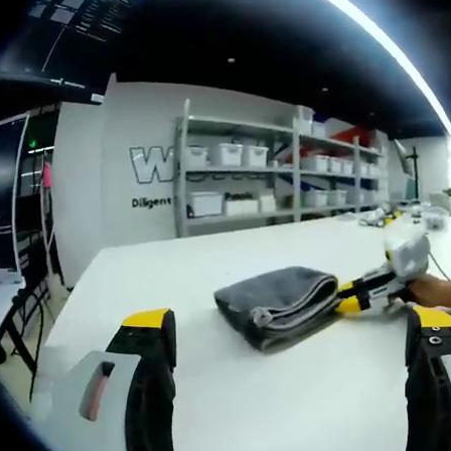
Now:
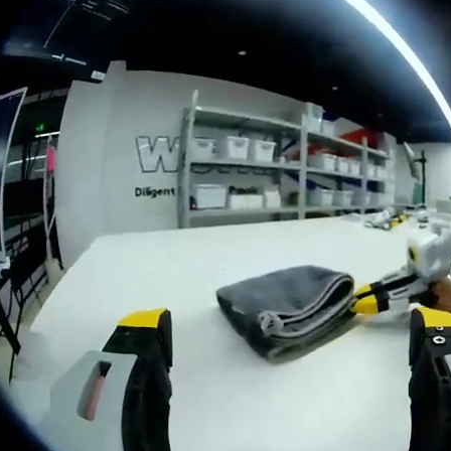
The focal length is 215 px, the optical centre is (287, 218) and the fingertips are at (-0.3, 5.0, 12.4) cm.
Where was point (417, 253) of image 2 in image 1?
[391, 255]
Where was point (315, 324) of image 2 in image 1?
[302, 318]
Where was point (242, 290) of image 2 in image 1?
[237, 291]
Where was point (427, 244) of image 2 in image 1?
[400, 247]
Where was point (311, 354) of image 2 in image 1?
[300, 344]
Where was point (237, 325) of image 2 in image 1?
[233, 323]
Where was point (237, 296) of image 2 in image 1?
[232, 297]
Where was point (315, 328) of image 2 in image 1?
[302, 322]
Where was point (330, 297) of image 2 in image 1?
[316, 295]
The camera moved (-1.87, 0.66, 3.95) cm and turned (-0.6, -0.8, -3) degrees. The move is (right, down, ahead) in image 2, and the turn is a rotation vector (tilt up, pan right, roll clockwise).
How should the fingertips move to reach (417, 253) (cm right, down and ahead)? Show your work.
Same point in image 1: (391, 255)
Lens distortion: too large to triangulate
Estimated depth ≈ 27.5 cm
Right of the camera ≈ 19.4 cm
Down from the camera ≈ 5.2 cm
Offset = (right, down, depth) - fingertips = (19.4, 5.2, 27.5) - (-0.3, 5.0, 12.4) = (19.7, 0.2, 15.1) cm
Would closing now pinch that exact spot? no
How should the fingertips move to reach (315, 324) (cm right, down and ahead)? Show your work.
Same point in image 1: (302, 318)
Lens distortion: too large to triangulate
Estimated depth ≈ 26.0 cm
Right of the camera ≈ 3.7 cm
Down from the camera ≈ 14.2 cm
Offset = (right, down, depth) - fingertips = (3.7, 14.2, 26.0) - (-0.3, 5.0, 12.4) = (4.0, 9.2, 13.6) cm
Would closing now pinch that exact spot? no
